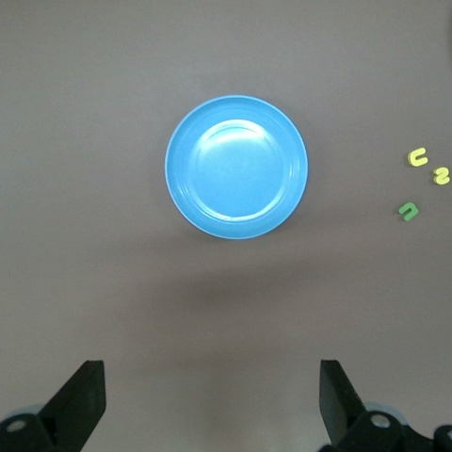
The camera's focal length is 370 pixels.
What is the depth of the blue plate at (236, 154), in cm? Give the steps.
Real size ≈ 19.7 cm
Opposite edges: (236, 95), (236, 238)
Size in the image = 238 - 95 = 143 px
Distance = focal length * real size / size in the image = 370 * 19.7 / 143 = 51.0 cm
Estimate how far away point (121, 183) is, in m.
0.531
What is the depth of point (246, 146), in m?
0.517
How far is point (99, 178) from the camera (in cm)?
52.9
